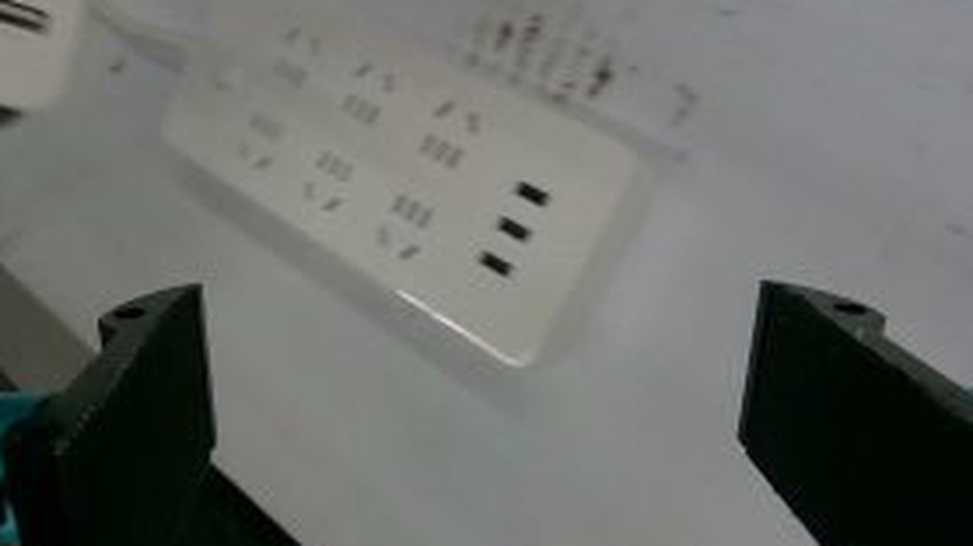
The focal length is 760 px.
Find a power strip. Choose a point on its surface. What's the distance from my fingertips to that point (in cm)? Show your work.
Where the fingertips would meet: at (458, 334), depth ~ 11.2 cm
Power strip: at (456, 190), depth ~ 28.3 cm
Forward = object depth - fingertip depth = 28.3 - 11.2 = 17.1 cm
Right of the fingertips ~ 1.3 cm
Down from the fingertips ~ -4.3 cm
Total distance = sqrt(forward**2 + right**2 + down**2) = sqrt(17.1**2 + 1.3**2 + (-4.3)**2) = 17.7 cm
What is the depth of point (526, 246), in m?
0.268
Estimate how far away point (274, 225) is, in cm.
36.2
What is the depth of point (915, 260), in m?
0.235
